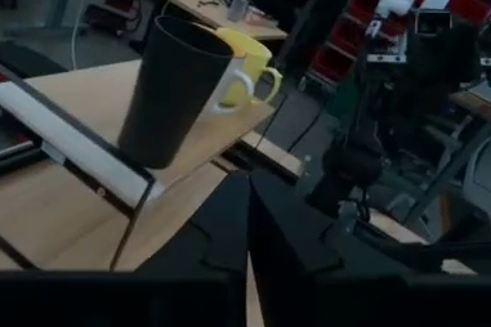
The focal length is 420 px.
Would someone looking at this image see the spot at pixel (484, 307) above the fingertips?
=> no
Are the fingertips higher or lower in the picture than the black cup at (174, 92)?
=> lower
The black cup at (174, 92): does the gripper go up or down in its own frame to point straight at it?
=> down
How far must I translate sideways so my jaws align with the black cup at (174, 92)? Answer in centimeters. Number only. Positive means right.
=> -4.6
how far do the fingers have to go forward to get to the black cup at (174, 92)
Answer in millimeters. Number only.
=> 251
